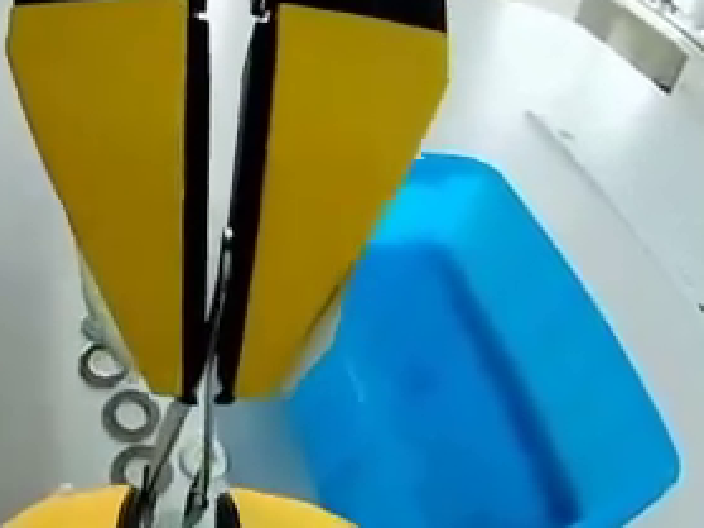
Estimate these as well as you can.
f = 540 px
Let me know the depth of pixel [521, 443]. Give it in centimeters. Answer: 20.7
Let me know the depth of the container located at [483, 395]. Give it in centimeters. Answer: 21.7
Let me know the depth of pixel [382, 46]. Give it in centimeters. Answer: 5.7
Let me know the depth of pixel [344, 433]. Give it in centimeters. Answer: 14.7
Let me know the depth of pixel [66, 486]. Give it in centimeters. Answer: 13.4
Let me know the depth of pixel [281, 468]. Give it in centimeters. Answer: 16.8
